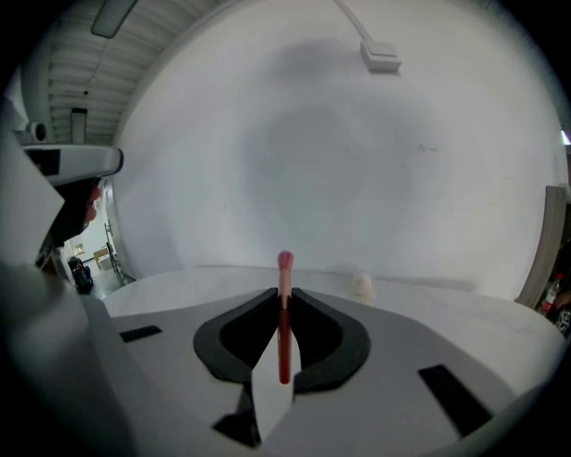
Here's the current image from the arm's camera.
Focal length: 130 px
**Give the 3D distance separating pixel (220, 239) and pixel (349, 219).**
around 43 centimetres

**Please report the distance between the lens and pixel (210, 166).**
around 40 centimetres

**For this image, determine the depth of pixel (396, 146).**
around 23 centimetres

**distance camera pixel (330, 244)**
around 34 centimetres

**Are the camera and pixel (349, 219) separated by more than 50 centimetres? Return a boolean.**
false

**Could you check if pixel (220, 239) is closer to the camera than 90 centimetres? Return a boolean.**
true

